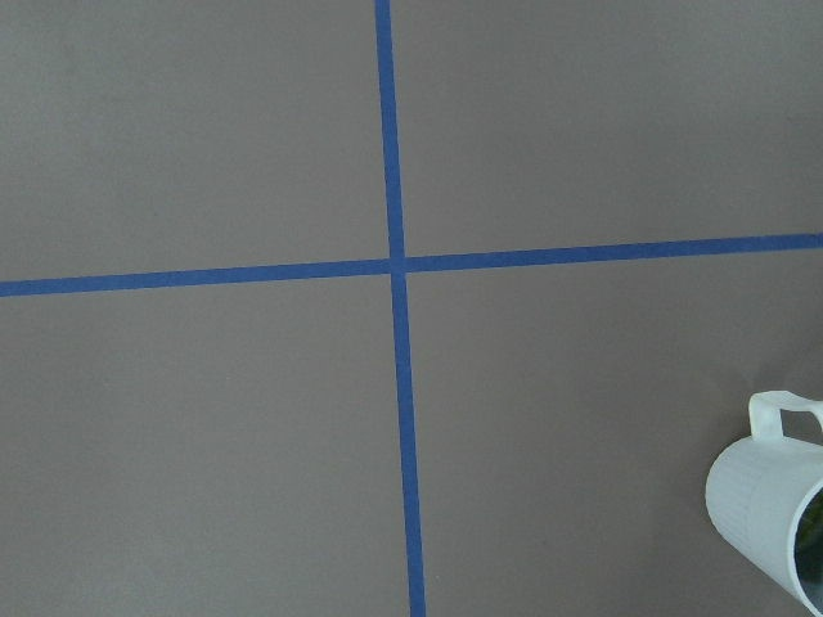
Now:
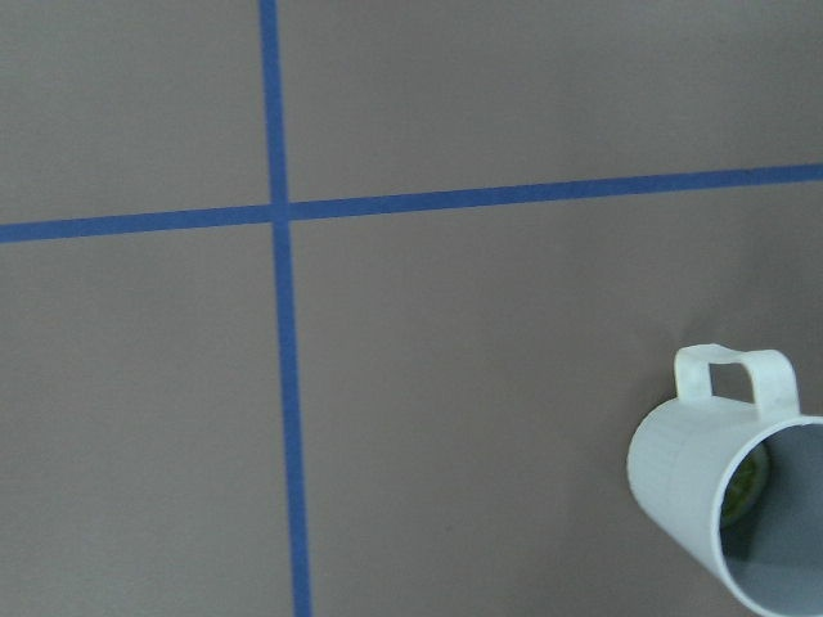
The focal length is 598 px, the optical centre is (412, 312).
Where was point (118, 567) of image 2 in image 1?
[335, 546]
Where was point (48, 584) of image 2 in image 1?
[278, 556]
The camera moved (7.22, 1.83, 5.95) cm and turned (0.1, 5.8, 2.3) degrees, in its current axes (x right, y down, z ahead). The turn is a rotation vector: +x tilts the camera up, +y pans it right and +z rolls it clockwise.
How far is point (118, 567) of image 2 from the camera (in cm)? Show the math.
Match in image 1: (335, 546)
Lens distortion: small
Corrected for the turn = (335, 546) rotated by (-0.1, -5.8, -2.3) degrees = (282, 556)
Shift in x = 282 − 118 = 164 px
Pixels from centre = 282 − 412 = -130 px
Depth = (focal length × move right − pixels from centre × move ahead) / shift = (598 × 7.22 − (-130) × 5.95) / 164 = (4317.56 − (-773.5)) / 164 = 5091.06 / 164 = 31.0 cm
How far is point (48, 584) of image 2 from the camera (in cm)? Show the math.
Match in image 1: (278, 556)
Lens distortion: small
Corrected for the turn = (278, 556) rotated by (-0.1, -5.8, -2.3) degrees = (223, 571)
Shift in x = 223 − 48 = 175 px
Pixels from centre = 223 − 412 = -189 px
Depth = (focal length × move right − pixels from centre × move ahead) / shift = (598 × 7.22 − (-189) × 5.95) / 175 = (4317.56 − (-1124.55)) / 175 = 5442.11 / 175 = 31.1 cm
